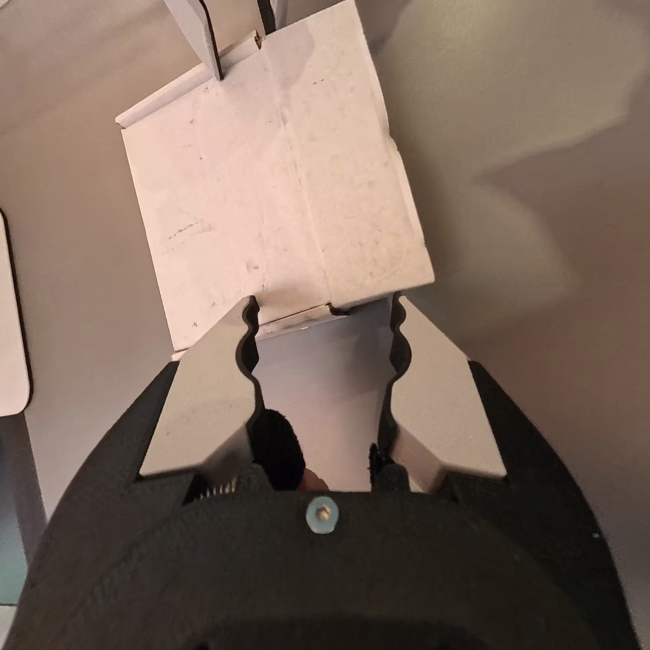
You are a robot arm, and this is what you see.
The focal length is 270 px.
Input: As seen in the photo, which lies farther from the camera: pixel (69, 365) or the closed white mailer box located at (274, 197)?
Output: Pixel (69, 365).
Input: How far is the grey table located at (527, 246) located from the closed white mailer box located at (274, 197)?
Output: ~146 mm.
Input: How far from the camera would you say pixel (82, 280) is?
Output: ~258 mm.
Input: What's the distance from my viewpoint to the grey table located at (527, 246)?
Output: ~157 mm.
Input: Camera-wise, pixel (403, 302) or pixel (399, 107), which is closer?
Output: Pixel (403, 302).
